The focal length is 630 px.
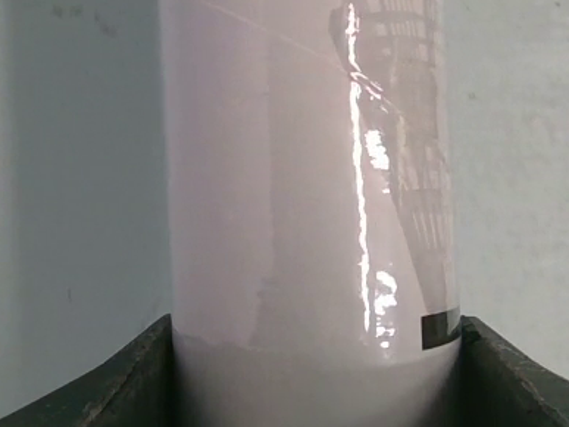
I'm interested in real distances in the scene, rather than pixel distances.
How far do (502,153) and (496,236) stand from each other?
0.094 feet

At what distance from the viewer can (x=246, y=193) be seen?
109 mm

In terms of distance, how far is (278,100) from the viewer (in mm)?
108

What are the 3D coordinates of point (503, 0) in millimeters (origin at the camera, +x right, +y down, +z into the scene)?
(74, -72, 212)

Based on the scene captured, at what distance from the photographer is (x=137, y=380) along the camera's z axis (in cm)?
10.6

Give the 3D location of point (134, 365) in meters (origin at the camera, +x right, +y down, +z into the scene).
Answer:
(-0.026, 0.026, 0.110)

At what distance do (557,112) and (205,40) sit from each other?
5.86 inches

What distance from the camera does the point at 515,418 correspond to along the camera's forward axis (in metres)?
0.10

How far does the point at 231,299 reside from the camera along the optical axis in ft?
0.36

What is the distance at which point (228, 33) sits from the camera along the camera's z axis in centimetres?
11.1

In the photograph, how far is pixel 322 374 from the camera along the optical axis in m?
0.10

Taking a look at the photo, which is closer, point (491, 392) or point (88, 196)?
point (491, 392)

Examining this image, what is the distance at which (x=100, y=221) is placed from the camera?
0.21m

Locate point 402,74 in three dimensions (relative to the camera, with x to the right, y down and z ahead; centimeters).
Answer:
(2.1, -2.4, 11.2)

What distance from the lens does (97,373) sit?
0.11 m

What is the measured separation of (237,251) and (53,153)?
0.13 metres

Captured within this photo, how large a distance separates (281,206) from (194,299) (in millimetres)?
24

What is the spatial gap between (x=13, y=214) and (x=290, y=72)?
141 mm

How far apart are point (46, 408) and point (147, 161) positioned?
5.14 inches

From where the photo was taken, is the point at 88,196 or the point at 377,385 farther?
the point at 88,196
